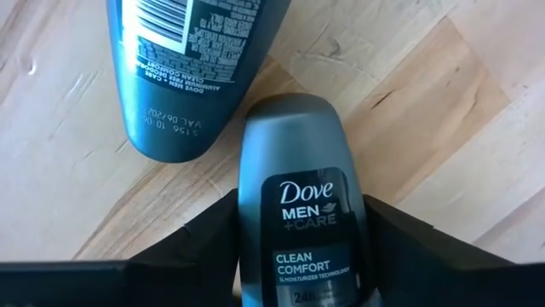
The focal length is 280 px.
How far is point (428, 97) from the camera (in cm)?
11.6
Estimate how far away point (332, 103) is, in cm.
11.5
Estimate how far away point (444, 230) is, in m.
0.14
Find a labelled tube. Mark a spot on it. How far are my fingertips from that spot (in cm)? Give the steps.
Where the fingertips would meet: at (300, 204), depth ≈ 11.0 cm
Labelled tube: at (255, 213), depth ≈ 8.4 cm
Forward = object depth - fingertip depth = 8.4 - 11.0 = -2.6 cm
Right of the fingertips ≈ -1.6 cm
Down from the fingertips ≈ -0.1 cm
Straight-line distance = √(forward² + right² + down²) = √((-2.6)² + (-1.6)² + (-0.1)²) = 3.1 cm
